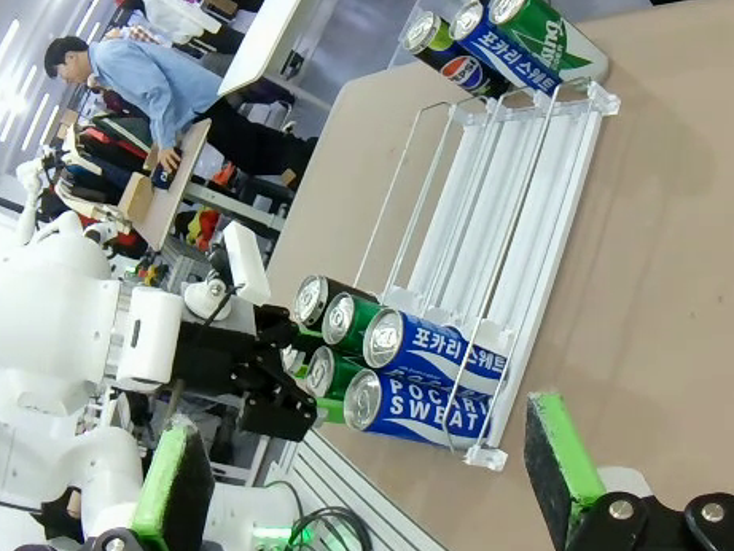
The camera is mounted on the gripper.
Where along the depth axis is the rack @ (510, 172), counting from the camera?
61.7 cm
Is the point at (139, 207) farther from the camera than the point at (446, 113)?
Yes
I'd like the distance from the camera to the point at (93, 18).
409.3 cm
Please tell me the depth of the point at (594, 539) as seen from the camera.
8.7 cm
